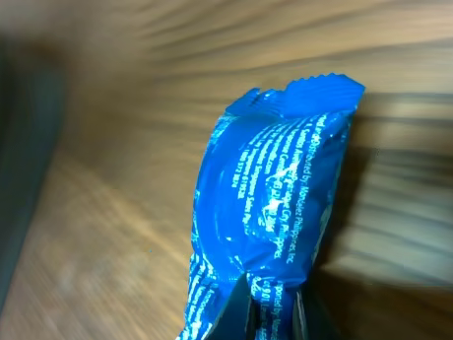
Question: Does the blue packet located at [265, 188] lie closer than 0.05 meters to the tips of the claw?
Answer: yes

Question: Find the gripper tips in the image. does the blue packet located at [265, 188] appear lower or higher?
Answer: higher

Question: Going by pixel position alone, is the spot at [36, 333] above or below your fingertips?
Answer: below

